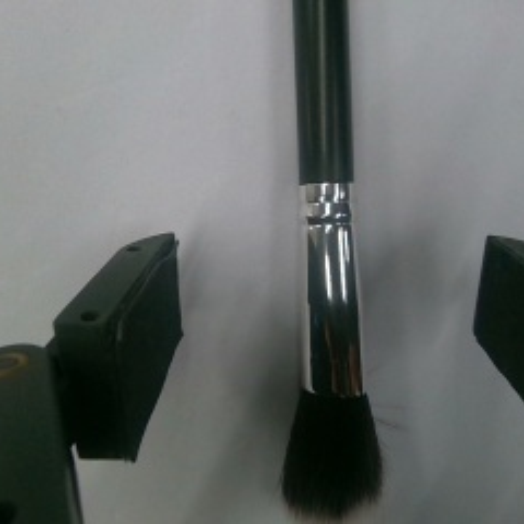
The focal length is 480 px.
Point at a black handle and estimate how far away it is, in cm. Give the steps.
Location: (324, 121)
Endpoints: (298, 92), (348, 91)
Size in pixels = √((348 - 298)² + (92 - 91)²) = 50 px
Physical size ≈ 1.1 cm
Depth = focal length · physical size / size in pixels = 480 · 1.1 / 50 = 10.6 cm
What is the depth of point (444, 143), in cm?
11.0
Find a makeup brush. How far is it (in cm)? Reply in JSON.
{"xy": [330, 474], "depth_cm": 10.5}
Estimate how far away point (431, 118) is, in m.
0.110
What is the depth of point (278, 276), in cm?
11.4
